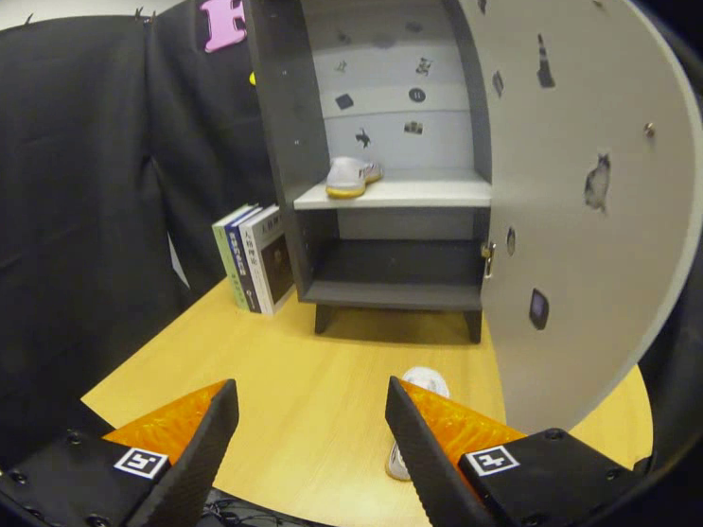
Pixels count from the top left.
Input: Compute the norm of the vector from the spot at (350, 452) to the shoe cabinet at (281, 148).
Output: about 55 centimeters
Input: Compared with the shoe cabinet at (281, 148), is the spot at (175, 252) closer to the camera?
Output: no
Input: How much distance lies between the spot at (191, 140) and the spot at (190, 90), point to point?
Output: about 20 centimeters
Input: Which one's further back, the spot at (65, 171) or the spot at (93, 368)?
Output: the spot at (93, 368)
